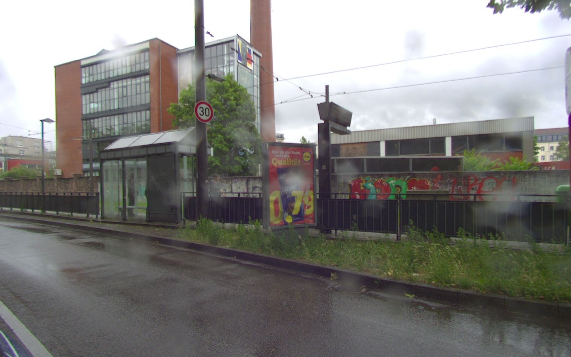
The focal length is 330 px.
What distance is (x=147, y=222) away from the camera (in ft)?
36.4

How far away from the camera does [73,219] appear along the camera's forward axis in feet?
43.8

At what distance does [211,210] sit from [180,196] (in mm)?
1564

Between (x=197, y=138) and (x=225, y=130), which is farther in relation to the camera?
(x=225, y=130)

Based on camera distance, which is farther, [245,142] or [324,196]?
[245,142]

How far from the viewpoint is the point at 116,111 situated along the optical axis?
40.5m

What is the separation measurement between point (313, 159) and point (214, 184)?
4.88 metres

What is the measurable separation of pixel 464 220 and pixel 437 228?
1.66 feet

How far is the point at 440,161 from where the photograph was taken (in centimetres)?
1958

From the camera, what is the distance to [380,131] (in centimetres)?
2328

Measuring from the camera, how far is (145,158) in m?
13.6

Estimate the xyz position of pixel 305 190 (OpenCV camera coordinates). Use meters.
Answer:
(0.44, 0.27, 7.59)

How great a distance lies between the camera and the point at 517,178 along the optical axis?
15560mm

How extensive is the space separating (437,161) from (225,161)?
1974cm

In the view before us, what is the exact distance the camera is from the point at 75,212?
13.5m

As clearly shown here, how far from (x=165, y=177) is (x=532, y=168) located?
18.1 metres

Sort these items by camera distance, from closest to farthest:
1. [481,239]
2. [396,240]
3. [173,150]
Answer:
[481,239] → [396,240] → [173,150]

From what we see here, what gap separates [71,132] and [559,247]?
167 ft

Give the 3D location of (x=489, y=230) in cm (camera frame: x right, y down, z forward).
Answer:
(391, 97, 649)

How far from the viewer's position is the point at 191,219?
32.6 ft

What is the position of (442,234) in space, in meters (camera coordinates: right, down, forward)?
(3.11, 1.09, 6.68)

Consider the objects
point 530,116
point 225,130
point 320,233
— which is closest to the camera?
point 320,233

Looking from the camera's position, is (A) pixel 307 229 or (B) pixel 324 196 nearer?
(A) pixel 307 229
